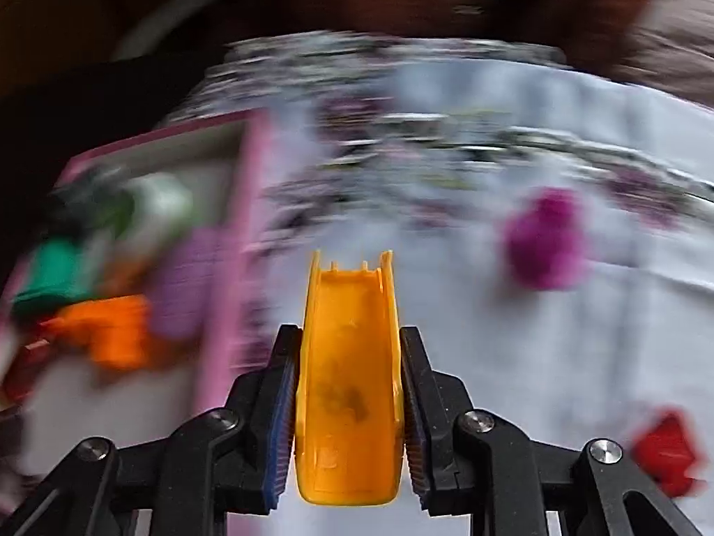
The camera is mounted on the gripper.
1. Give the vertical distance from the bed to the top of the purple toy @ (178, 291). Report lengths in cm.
2.9 centimeters.
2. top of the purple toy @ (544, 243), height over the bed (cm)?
3.9 centimeters.
